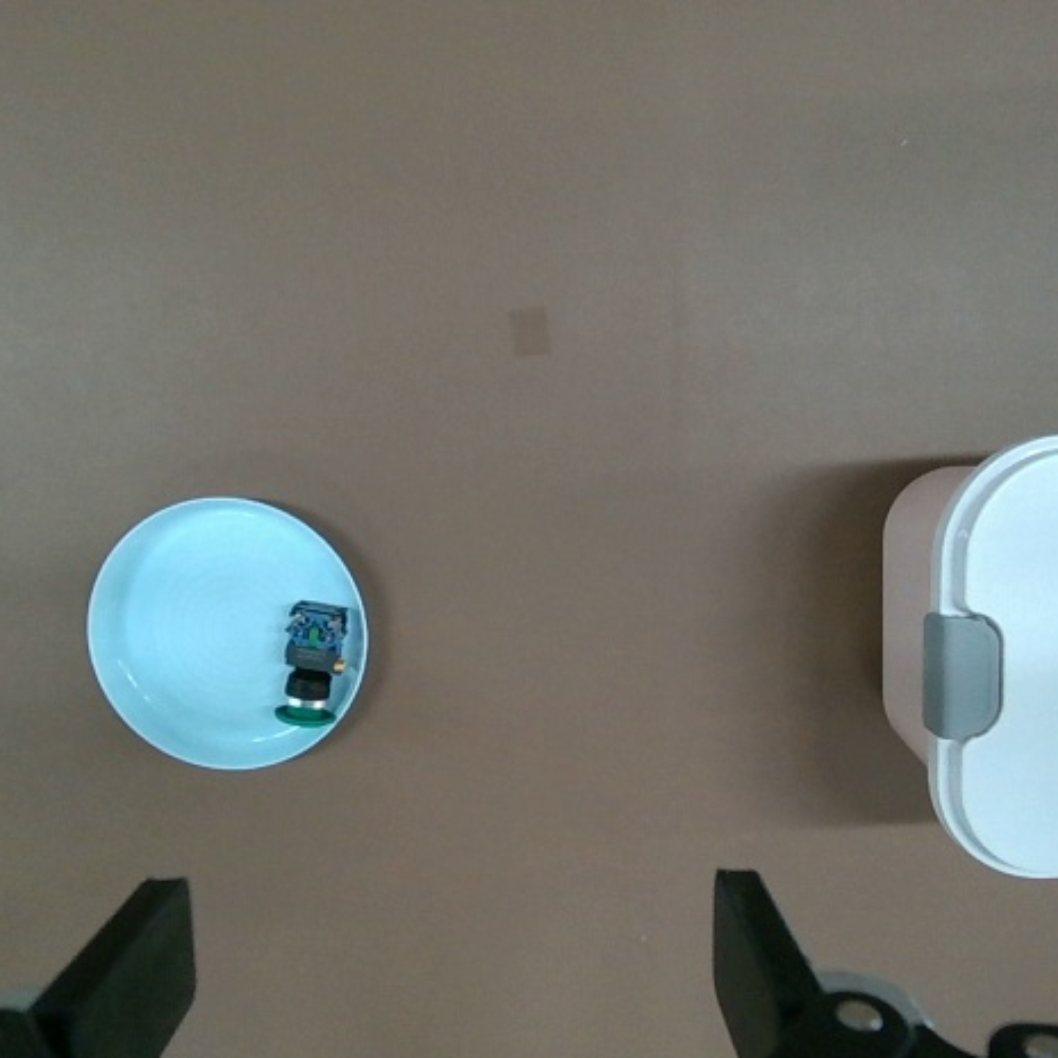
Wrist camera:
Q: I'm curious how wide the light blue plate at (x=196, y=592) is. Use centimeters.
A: 18.5 cm
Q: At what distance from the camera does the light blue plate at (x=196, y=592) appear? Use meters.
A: 0.596 m
